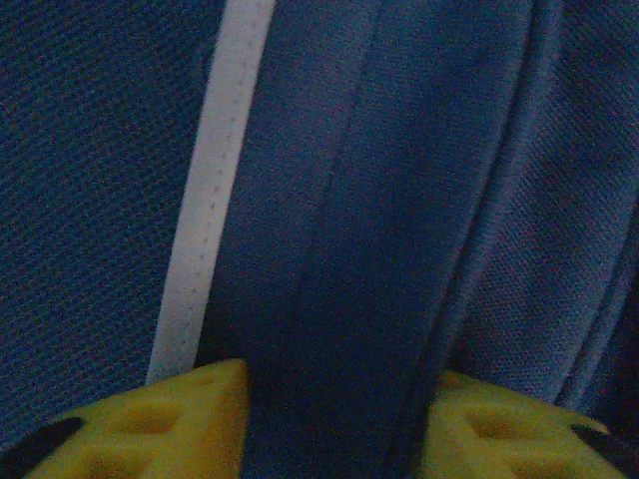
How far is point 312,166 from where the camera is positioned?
8.7 cm

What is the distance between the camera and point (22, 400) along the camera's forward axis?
8.5 centimetres

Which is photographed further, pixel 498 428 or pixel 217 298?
pixel 217 298

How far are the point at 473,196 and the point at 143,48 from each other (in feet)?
0.25

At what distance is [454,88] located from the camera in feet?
0.27

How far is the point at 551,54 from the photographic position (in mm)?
79

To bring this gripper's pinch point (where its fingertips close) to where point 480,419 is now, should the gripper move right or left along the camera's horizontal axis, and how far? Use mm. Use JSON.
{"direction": "right", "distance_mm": 28}

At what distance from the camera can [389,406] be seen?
81mm

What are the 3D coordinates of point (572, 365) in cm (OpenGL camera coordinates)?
(6.0, -3.0, -9.2)

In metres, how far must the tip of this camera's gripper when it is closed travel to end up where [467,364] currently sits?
0.04

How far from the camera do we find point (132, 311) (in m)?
0.08

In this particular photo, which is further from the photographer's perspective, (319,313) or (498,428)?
(319,313)

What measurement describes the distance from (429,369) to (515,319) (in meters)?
0.03

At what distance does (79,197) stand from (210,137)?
1.17 inches

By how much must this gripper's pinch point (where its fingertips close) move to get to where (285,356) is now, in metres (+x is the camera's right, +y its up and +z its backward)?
(-0.010, 0.005, -0.002)

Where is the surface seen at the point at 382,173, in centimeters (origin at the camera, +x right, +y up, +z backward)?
(1.4, 1.5, -8.8)

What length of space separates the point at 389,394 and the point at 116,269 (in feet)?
0.21

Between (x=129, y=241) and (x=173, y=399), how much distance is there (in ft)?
0.12

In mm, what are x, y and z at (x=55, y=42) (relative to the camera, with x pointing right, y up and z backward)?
(-53, 39, -77)

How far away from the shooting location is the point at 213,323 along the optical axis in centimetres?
9.2

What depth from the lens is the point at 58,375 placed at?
8.3cm

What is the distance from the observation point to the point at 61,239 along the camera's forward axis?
3.20 inches

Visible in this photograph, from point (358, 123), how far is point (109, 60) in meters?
0.05
